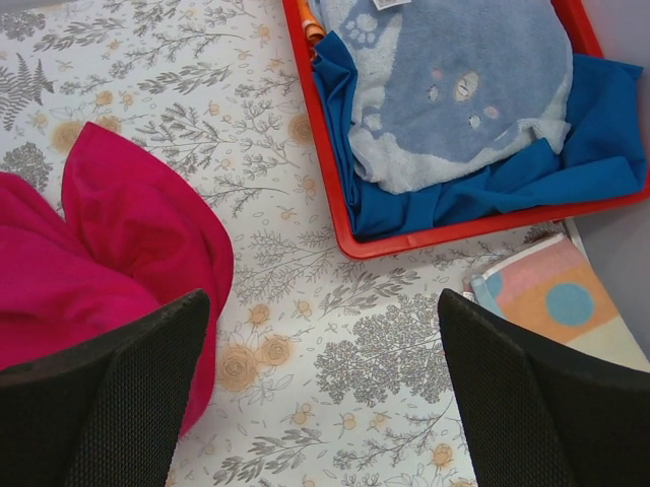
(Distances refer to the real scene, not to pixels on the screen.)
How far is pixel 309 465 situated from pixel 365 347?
121mm

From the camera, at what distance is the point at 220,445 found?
14.69 inches

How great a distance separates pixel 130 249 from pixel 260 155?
165 mm

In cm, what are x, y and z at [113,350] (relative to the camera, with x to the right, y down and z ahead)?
(-4.7, 2.3, 8.7)

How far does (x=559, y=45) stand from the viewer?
1.270 ft

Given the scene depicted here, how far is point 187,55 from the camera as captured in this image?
0.464 m

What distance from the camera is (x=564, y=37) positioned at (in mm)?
389

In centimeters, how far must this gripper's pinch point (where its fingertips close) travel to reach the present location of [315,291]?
25.9

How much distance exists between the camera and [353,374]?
390 mm

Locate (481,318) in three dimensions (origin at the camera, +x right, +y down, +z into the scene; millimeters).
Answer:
(44, 20, 112)

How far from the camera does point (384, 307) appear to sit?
404 mm

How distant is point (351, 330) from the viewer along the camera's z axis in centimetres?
39.9

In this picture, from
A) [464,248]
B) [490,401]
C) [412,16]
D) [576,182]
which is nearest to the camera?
[490,401]

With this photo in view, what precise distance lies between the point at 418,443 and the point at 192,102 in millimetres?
432

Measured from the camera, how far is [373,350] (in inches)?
15.56

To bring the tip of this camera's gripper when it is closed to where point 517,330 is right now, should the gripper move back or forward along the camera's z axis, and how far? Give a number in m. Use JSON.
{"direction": "back", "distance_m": 0.046}

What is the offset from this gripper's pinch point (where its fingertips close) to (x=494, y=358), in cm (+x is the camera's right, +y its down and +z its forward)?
(4.3, 0.8, -5.0)

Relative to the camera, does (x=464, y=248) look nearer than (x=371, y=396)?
No

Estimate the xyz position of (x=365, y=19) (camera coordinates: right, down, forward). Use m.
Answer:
(0.037, -0.212, 0.367)

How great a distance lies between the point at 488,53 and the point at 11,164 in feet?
1.683

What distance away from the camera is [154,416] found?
103 mm

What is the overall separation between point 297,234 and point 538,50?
0.301m

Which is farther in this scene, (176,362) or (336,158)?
(336,158)

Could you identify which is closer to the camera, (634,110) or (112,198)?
(634,110)

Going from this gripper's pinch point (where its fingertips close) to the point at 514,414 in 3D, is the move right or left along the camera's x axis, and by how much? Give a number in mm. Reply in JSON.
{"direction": "right", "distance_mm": 44}

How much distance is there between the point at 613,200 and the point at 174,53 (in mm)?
486

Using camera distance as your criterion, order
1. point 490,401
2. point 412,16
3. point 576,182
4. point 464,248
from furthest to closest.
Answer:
point 464,248
point 412,16
point 576,182
point 490,401
